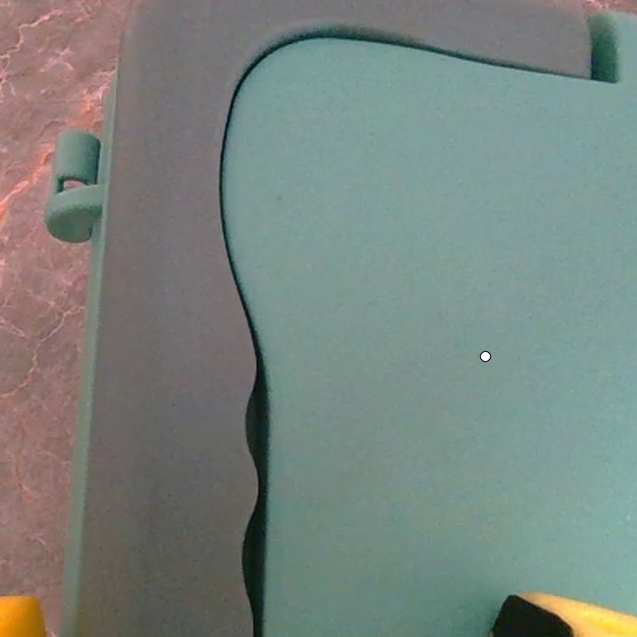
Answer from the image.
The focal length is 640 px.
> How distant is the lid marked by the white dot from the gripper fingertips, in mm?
About 50 mm from the lid marked by the white dot.
